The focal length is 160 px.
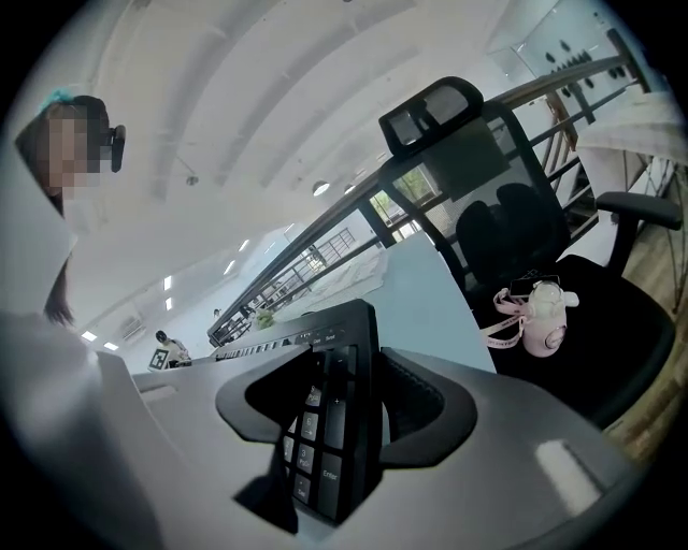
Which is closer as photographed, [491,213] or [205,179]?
[491,213]

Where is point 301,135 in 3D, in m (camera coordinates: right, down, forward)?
(-0.999, -2.969, 2.969)

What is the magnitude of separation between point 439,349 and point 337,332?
0.104 meters

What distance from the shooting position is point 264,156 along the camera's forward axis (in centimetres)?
287.5

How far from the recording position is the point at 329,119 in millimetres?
2903

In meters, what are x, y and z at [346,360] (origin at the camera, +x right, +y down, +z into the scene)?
(0.000, 0.061, 0.099)

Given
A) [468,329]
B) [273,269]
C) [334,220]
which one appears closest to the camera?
[468,329]

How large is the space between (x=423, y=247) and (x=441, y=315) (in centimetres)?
24.3

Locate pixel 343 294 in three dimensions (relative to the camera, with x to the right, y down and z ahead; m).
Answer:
(-0.006, 0.065, 0.387)

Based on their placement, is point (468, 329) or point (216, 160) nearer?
point (468, 329)

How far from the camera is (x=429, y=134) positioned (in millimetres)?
374

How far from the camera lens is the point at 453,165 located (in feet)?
1.248

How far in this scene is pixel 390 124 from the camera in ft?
1.272

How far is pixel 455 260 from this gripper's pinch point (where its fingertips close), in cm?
48.5

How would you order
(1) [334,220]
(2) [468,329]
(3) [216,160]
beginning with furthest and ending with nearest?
1. (3) [216,160]
2. (1) [334,220]
3. (2) [468,329]

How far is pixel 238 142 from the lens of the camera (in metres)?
2.134

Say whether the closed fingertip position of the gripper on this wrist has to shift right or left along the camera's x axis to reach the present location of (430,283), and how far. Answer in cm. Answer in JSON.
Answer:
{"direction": "right", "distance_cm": 14.0}

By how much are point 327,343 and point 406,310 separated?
5.86 inches

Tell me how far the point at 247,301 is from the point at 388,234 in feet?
3.938

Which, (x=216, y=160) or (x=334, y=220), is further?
(x=216, y=160)

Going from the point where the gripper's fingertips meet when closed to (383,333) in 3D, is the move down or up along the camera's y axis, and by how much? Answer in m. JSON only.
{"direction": "down", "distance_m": 0.039}

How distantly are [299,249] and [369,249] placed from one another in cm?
35.1

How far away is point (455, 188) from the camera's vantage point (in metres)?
0.396

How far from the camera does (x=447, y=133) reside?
0.355 meters

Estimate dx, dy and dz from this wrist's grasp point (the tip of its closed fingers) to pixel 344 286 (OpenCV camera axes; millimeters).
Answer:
(3, -8, 290)

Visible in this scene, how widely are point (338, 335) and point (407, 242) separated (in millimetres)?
441

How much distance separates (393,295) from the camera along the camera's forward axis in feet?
0.916
